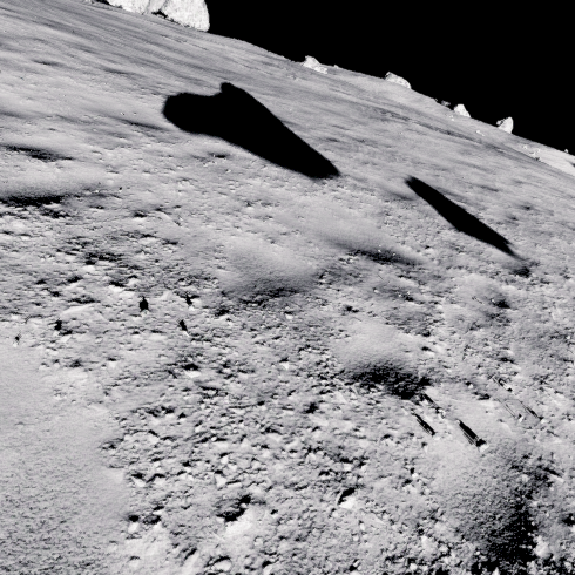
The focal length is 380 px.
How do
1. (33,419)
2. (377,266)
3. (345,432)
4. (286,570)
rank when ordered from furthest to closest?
1. (377,266)
2. (345,432)
3. (33,419)
4. (286,570)

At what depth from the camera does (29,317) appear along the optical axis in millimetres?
2183

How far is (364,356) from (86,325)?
1942mm

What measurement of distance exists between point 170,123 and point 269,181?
211 cm

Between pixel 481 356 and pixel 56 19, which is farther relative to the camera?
pixel 56 19

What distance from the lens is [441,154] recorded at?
11284mm

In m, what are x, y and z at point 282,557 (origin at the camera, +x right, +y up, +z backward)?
(-0.03, -1.17, -1.63)

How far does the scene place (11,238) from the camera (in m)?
2.67

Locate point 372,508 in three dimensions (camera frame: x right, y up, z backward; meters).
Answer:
(0.43, -1.12, -1.94)

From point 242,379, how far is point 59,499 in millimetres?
1089

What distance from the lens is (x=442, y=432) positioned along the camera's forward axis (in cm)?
250

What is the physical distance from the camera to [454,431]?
255cm

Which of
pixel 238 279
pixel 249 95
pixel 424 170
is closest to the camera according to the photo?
pixel 238 279

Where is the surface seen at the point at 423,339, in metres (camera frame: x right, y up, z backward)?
(1.15, -0.45, -3.28)

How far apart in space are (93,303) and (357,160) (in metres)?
6.54

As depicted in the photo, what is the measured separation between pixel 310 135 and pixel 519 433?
7280 millimetres

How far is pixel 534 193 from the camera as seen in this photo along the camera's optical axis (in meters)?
10.4

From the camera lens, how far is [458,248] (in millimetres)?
5339

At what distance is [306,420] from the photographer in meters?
2.23

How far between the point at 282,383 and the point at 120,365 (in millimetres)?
984

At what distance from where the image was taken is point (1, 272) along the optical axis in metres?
2.39

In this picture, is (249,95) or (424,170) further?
(249,95)
